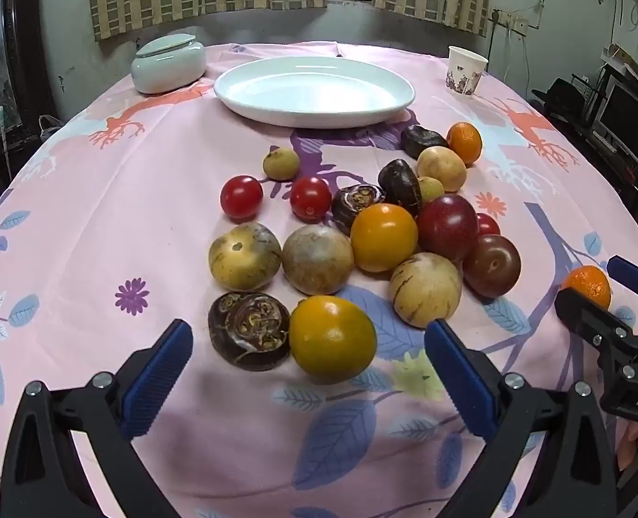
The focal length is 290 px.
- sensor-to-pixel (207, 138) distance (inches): 10.1
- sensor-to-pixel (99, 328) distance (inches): 5.2
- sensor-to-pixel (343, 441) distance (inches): 4.4
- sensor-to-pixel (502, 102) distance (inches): 15.5
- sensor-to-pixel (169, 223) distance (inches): 7.5
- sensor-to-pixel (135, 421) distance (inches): 2.3
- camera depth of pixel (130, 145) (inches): 9.9
